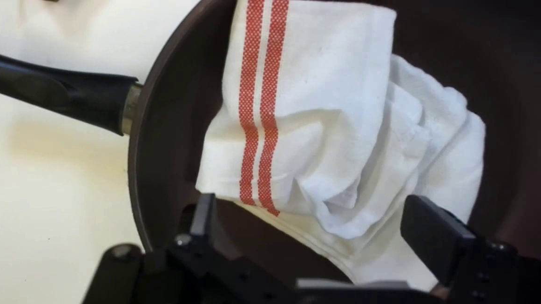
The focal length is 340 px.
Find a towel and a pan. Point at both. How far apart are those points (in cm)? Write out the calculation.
Towel: at (341, 134), depth ≈ 21.0 cm
Pan: at (469, 40), depth ≈ 22.4 cm
Offset in the image plane ≈ 10.8 cm
Depth offset = 22.4 − 21.0 = 1.4 cm
Distance = √(offset in the image plane² + depth offset²) = √(10.8² + 1.4²) = 10.9 cm
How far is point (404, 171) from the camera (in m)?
0.215
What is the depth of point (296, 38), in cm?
20.1
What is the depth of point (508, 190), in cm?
23.7
